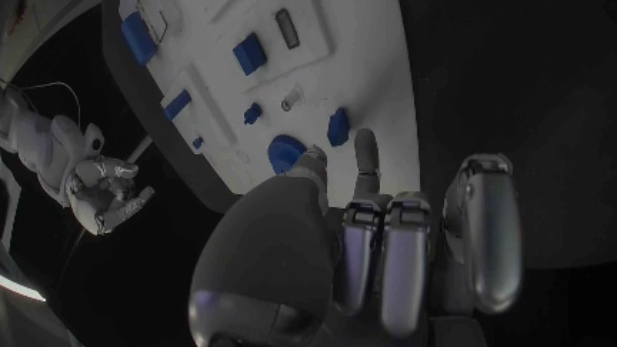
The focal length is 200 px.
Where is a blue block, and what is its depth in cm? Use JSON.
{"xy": [250, 53], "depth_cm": 13.5}
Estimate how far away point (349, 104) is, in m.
0.159
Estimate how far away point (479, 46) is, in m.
0.093
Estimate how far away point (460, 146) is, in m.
0.142
